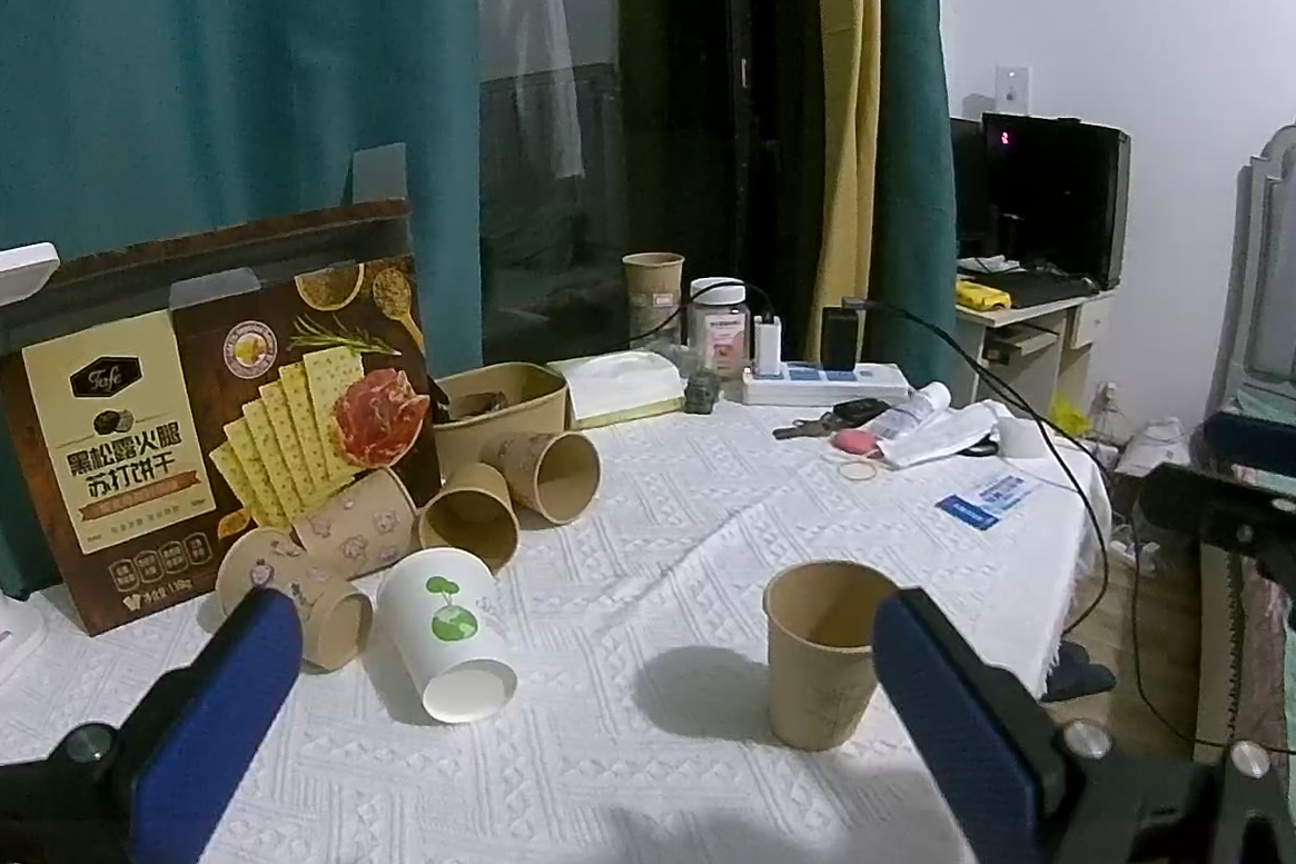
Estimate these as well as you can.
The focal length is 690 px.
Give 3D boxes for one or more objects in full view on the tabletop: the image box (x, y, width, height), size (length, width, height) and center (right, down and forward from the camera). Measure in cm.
- white paper cup: [375, 547, 142, 177], [7.3, 6.6, 6.6], [-11.2, 12.2, 36.2] cm

